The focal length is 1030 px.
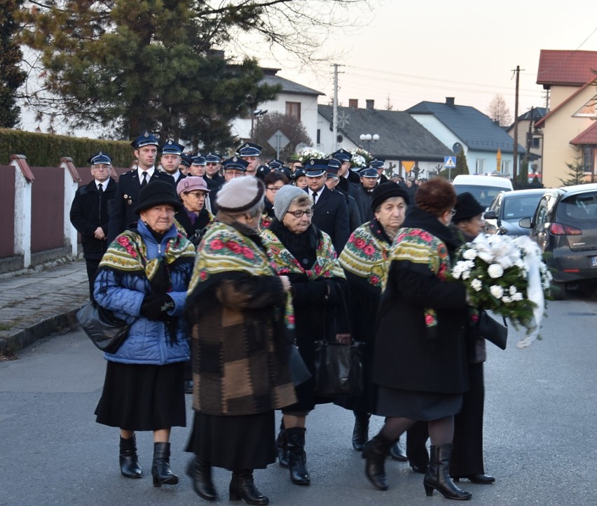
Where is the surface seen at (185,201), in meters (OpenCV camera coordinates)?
(-1.02, -0.46, 9.28)

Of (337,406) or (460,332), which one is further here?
(337,406)

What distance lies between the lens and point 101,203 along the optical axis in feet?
38.3

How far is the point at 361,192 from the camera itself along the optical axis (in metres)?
14.0

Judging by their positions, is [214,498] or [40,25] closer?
[214,498]

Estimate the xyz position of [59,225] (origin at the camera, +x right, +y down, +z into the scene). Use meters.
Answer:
(-4.70, -0.54, 20.33)

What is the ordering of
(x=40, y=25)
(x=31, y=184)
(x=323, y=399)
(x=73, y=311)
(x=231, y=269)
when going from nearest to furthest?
(x=231, y=269) → (x=323, y=399) → (x=73, y=311) → (x=31, y=184) → (x=40, y=25)

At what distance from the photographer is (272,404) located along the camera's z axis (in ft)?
17.9

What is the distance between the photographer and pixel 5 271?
16.9m

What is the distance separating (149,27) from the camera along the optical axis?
2645cm

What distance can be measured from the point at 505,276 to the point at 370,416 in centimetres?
221

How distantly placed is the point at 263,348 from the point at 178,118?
75.4ft

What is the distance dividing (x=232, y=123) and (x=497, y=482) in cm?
2489

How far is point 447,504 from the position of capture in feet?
18.3

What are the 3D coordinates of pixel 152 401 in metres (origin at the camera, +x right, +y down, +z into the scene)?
(-0.85, 0.86, 5.98)

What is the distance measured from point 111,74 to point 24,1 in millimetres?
5299

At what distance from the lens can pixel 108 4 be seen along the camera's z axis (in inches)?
1083

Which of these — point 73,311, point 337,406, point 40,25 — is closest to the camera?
point 337,406

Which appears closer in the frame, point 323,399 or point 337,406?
point 323,399

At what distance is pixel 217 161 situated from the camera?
14.1 metres

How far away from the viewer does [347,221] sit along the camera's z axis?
10805mm

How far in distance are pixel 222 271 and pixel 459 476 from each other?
190 centimetres

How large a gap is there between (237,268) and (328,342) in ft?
3.55
